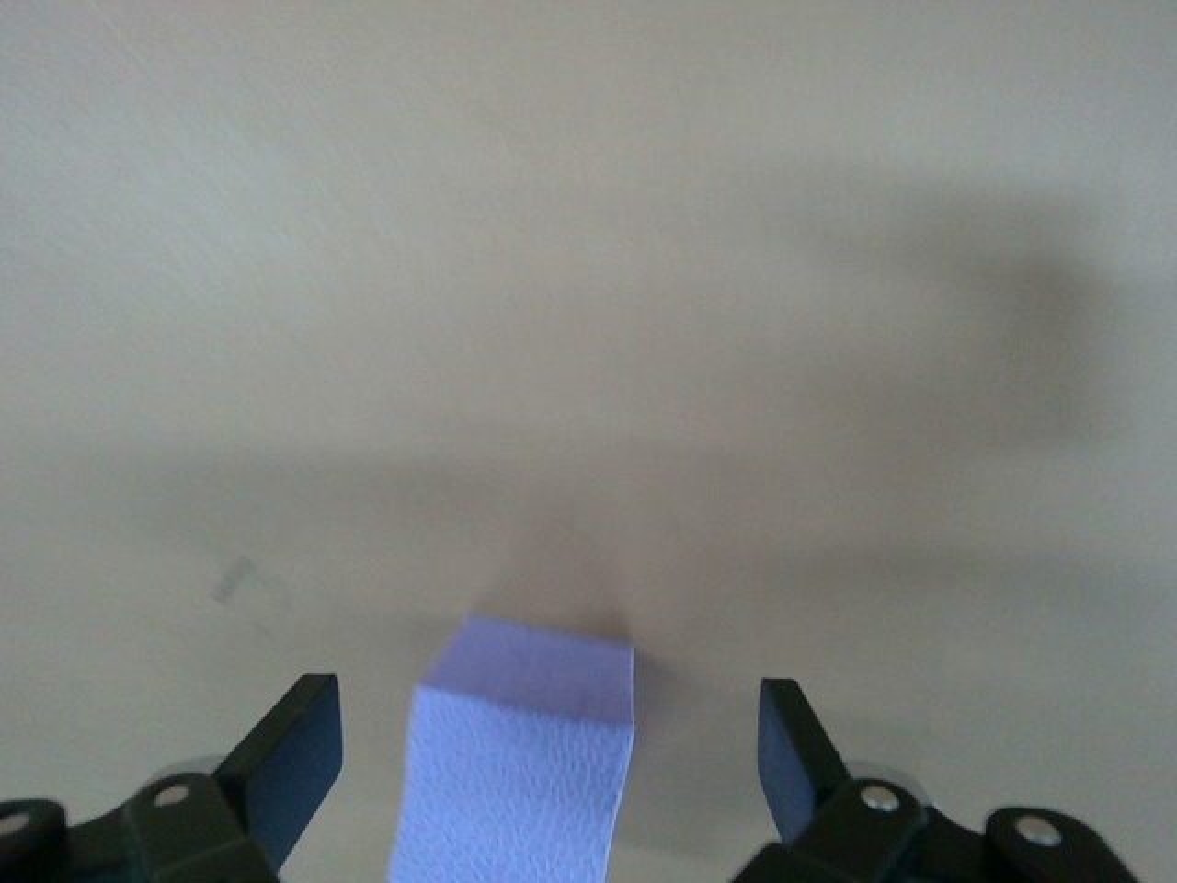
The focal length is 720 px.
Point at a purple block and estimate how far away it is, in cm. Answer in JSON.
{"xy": [521, 727], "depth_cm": 18.0}
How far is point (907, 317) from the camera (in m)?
0.230
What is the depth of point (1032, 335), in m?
0.228
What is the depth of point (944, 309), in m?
0.229
